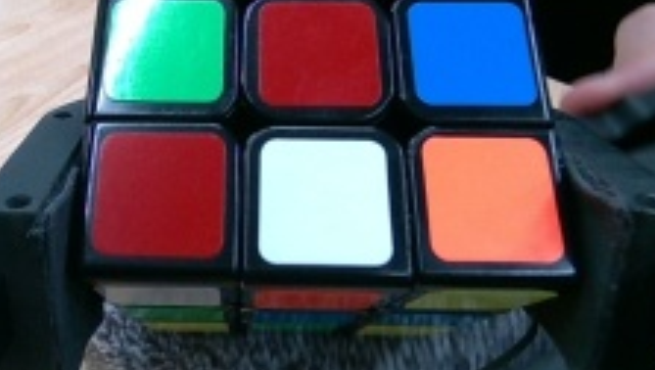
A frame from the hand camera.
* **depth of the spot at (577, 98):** 17.5 centimeters
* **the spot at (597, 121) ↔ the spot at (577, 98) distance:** 0.9 centimeters
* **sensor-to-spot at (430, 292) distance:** 8.7 centimeters
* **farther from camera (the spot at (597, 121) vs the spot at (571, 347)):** The spot at (597, 121)
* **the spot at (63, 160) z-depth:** 8.2 centimeters
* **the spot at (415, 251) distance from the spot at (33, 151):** 5.3 centimeters
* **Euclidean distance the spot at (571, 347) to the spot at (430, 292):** 2.0 centimeters
